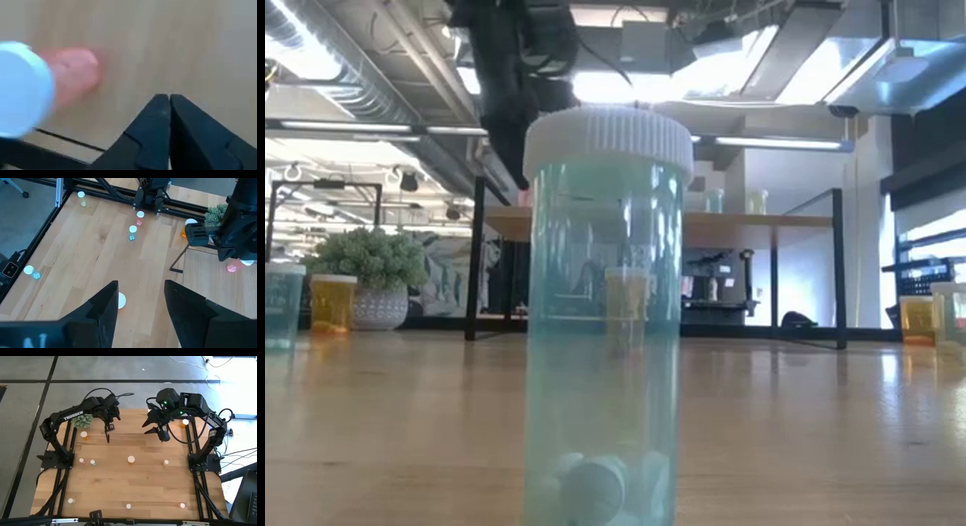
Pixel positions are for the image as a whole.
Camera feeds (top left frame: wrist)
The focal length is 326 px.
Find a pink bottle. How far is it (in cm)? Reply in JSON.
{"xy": [70, 69], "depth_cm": 13.2}
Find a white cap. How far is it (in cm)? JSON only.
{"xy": [8, 87], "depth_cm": 9.3}
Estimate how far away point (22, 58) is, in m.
0.09
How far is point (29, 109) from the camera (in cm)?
9.3
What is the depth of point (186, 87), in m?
0.14
